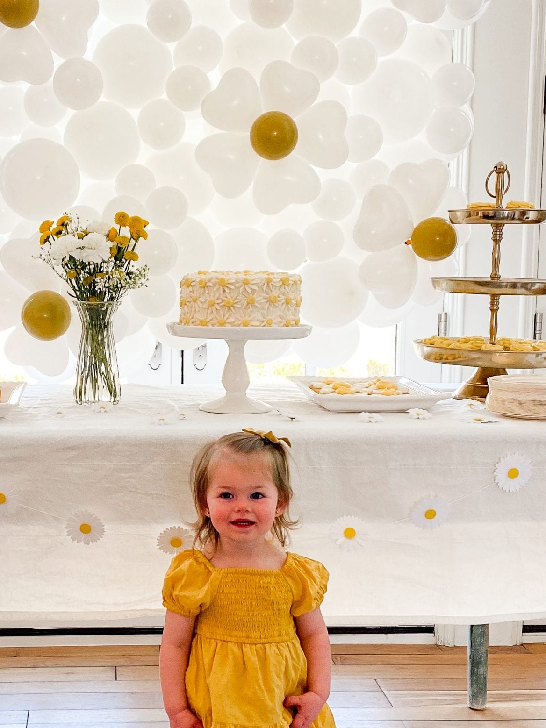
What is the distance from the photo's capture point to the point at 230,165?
2.37 m

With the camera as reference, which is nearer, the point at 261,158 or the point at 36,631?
the point at 261,158

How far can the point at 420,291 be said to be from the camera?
2604 millimetres

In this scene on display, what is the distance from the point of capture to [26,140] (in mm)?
2331

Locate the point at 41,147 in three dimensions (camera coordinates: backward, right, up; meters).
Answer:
(-2.32, -0.54, 0.51)

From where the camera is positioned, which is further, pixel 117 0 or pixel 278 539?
pixel 117 0

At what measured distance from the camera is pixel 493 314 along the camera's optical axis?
7.99 ft

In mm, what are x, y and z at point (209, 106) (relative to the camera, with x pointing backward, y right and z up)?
(-2333, -148, 599)

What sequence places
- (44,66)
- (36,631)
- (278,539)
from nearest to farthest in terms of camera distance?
1. (278,539)
2. (44,66)
3. (36,631)

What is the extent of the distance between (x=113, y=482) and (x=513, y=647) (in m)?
1.63

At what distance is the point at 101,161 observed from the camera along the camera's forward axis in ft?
7.80

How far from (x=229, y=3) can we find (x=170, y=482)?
1.22 m

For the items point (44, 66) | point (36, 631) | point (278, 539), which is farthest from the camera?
point (36, 631)

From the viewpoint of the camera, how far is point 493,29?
2848 millimetres

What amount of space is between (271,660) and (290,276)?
0.79m

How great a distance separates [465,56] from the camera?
286 centimetres

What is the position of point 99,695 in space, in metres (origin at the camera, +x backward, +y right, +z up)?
(-2.57, -0.45, -0.85)

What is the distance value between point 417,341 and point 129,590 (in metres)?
0.91

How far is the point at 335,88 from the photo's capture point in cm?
250

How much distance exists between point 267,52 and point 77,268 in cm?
75

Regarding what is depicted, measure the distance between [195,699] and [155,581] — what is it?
0.38 meters

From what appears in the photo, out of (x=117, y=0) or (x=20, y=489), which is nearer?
(x=20, y=489)

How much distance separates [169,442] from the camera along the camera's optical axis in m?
1.88
